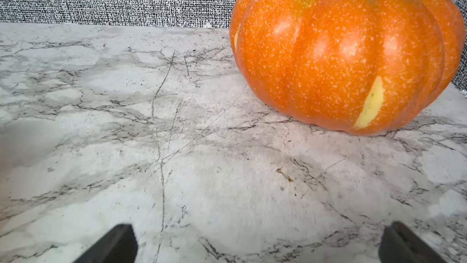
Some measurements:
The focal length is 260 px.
From the fingertips, the distance to the orange pumpkin @ column 343, row 47 comes to 14.0 cm.
